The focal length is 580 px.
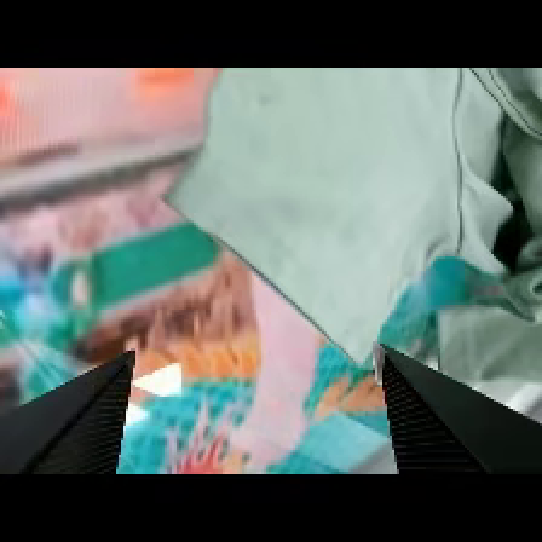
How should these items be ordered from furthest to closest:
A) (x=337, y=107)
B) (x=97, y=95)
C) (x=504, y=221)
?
(x=504, y=221) → (x=337, y=107) → (x=97, y=95)

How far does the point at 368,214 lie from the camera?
12.27 inches

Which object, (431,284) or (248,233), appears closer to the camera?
(248,233)

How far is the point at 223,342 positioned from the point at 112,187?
104 mm

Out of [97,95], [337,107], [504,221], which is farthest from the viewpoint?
[504,221]

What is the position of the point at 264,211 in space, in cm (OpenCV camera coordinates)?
(0.6, -3.1, 26.6)

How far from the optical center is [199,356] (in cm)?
27.8

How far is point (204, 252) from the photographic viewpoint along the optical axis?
0.834 feet

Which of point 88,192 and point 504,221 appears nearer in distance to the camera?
point 88,192

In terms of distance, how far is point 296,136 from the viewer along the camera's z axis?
26.0 cm

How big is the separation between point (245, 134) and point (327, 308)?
4.60 inches

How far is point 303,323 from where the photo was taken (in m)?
0.320

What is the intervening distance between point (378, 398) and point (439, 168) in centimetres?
16.3

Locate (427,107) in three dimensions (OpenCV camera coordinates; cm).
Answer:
(9.3, -9.3, 31.1)

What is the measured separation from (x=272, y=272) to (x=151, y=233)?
0.238 ft

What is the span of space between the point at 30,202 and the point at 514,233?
0.329m

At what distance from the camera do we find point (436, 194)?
345 mm

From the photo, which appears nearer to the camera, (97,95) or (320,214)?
(97,95)

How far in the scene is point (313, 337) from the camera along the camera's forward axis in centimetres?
33.1

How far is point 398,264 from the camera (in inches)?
13.59

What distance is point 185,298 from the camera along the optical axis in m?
0.257

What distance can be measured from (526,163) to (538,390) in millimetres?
335

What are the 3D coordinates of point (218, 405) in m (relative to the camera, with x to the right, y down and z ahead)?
(-0.017, 0.065, 0.301)
